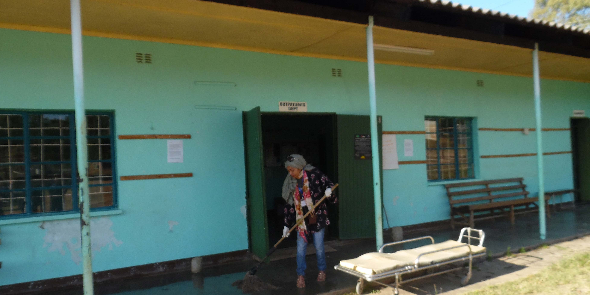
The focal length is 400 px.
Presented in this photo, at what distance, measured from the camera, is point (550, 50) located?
23.7 feet

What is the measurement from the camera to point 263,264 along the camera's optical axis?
5.94 meters

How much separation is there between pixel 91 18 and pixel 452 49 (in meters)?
5.74

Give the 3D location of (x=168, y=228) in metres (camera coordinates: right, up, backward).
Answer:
(-1.81, -1.17, -5.66)

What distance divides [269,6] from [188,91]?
2.00 m

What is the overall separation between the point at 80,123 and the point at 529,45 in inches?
273

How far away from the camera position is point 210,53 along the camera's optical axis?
20.0 ft

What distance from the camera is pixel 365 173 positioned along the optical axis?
7.14 m

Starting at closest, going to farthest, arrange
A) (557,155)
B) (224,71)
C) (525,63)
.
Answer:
(224,71) → (525,63) → (557,155)

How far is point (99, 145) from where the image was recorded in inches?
214

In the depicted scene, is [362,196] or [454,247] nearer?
[454,247]

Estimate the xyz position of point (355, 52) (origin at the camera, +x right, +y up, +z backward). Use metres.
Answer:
(1.04, 1.65, -7.01)

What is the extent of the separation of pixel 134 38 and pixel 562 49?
23.8 ft

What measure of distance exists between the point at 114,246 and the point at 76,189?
911 mm

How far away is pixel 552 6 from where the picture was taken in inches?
1394

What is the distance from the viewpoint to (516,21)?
619 centimetres

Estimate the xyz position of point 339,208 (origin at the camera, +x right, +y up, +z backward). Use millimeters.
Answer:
(745, -1036, -6883)

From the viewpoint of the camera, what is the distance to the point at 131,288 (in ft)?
16.3

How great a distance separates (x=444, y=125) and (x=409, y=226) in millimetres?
2425

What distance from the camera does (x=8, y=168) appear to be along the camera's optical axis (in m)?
4.92

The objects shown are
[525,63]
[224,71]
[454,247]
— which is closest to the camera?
[454,247]

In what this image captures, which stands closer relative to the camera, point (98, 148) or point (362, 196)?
point (98, 148)

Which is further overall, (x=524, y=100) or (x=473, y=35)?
(x=524, y=100)
